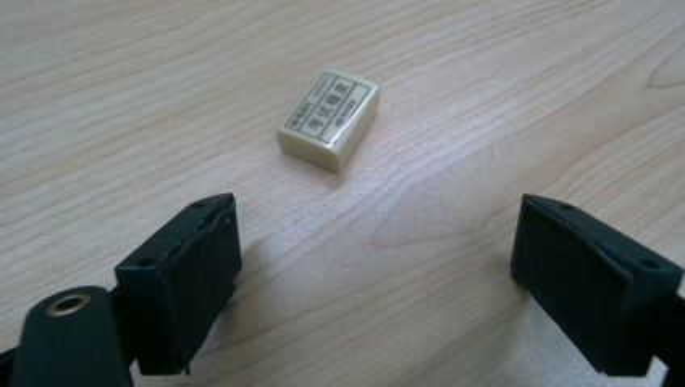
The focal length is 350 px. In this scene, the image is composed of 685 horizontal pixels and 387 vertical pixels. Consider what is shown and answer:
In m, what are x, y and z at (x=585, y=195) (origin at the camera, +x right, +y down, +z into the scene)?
(0.081, 0.001, 0.115)

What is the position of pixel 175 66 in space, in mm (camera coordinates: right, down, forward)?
(-67, -51, 142)

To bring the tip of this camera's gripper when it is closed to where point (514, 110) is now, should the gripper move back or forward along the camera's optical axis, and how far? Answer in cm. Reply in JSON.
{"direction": "forward", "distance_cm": 2.0}

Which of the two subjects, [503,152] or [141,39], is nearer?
[503,152]

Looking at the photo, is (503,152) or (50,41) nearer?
(503,152)

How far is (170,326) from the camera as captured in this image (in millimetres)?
64

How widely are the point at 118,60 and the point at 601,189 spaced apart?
189 mm

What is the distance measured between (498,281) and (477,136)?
53 millimetres

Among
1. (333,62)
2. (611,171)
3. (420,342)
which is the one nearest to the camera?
(420,342)

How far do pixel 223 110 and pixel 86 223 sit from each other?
2.31 inches

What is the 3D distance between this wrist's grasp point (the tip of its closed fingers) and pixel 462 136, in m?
0.04

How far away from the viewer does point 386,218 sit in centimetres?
11.1

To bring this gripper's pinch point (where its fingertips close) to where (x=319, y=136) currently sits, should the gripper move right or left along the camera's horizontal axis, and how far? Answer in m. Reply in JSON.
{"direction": "left", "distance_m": 0.017}

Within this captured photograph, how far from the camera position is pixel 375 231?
109 mm

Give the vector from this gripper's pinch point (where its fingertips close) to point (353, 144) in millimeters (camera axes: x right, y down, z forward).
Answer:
(-7, -23, 5)

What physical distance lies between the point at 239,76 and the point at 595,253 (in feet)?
0.42

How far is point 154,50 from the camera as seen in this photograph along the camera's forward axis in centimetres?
14.6

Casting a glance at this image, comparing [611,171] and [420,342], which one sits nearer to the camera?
[420,342]

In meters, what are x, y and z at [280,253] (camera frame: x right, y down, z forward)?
(-0.018, 0.018, 0.105)

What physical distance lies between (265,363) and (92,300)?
47 mm

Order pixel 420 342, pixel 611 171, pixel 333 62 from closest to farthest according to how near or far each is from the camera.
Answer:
pixel 420 342
pixel 611 171
pixel 333 62

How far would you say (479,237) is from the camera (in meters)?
0.11

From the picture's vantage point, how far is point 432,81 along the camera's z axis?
0.14 m

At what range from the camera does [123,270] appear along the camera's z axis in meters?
0.06

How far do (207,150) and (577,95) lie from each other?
142 millimetres

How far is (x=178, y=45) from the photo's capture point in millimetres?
148

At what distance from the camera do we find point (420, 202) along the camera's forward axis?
114 millimetres
